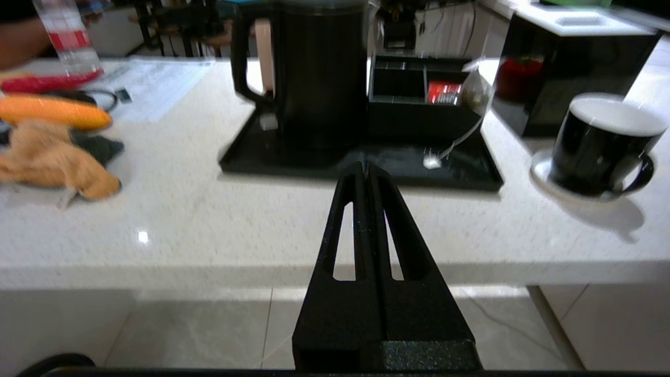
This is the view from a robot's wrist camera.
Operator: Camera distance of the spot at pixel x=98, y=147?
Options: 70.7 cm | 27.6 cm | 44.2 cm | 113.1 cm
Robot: 44.2 cm
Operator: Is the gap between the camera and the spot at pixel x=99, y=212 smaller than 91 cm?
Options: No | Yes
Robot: Yes
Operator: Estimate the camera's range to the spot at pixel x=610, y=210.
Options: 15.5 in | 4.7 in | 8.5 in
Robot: 15.5 in
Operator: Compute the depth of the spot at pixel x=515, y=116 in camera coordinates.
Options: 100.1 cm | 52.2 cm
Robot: 52.2 cm
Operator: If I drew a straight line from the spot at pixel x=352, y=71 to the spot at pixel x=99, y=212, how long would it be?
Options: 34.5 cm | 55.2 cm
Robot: 34.5 cm
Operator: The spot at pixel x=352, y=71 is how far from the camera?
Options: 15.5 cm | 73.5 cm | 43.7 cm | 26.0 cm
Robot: 43.7 cm
